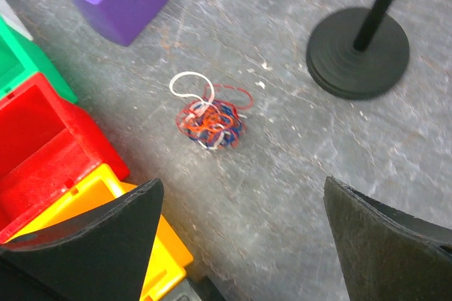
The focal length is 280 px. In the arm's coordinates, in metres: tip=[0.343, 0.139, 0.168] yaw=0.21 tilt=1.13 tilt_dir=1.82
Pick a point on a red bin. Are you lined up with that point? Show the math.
Red bin: at (40, 144)
Where the gripper would land if lowered vertically: (254, 203)
Gap right in the image: about -0.254 m
Gap up in the image: about 0.069 m
Image right, in the arm's axes = (cos(yaw), sin(yaw)) = (cos(0.21), sin(0.21)) = (0.978, 0.208)
Image up, in the arm's axes = (-sin(yaw), cos(yaw)) = (-0.208, 0.978)
Move = gap right * image right + gap up * image up = -0.254 * (0.978, 0.208) + 0.069 * (-0.208, 0.978) = (-0.263, 0.015) m
Goal = tip + move = (0.343, 0.139) + (-0.263, 0.015) = (0.080, 0.154) m
Length of the move = sqrt((-0.263)^2 + 0.015^2) = 0.263 m
Lined up (within 0.02 m)? 0.263 >= 0.02, so no
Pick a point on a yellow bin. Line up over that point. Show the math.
Yellow bin: at (99, 188)
Where the gripper would land if lowered vertically: (254, 203)
Gap right in the image: about -0.135 m
Gap up in the image: about 0.009 m
Image right, in the arm's axes = (cos(yaw), sin(yaw)) = (cos(0.21), sin(0.21)) = (0.978, 0.208)
Image up, in the arm's axes = (-sin(yaw), cos(yaw)) = (-0.208, 0.978)
Move = gap right * image right + gap up * image up = -0.135 * (0.978, 0.208) + 0.009 * (-0.208, 0.978) = (-0.134, -0.019) m
Goal = tip + move = (0.343, 0.139) + (-0.134, -0.019) = (0.209, 0.120) m
Length of the move = sqrt((-0.134)^2 + (-0.019)^2) = 0.135 m
Lined up before the move (within 0.02 m)? 0.135 >= 0.02, so no
